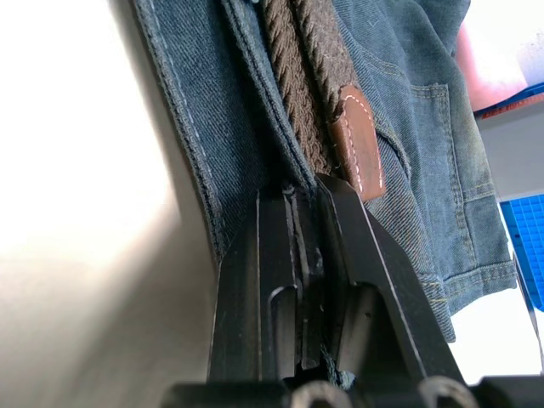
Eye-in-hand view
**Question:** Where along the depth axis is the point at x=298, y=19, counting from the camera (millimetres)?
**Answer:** 97 millimetres

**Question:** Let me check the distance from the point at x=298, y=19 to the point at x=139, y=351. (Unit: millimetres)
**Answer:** 96 millimetres

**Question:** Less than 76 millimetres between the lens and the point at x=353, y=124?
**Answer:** nope

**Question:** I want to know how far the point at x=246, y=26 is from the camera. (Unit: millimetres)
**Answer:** 88 millimetres

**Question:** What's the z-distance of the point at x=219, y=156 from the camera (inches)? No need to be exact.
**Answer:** 3 inches

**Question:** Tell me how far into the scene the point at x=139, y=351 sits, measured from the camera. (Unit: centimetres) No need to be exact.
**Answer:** 7 centimetres

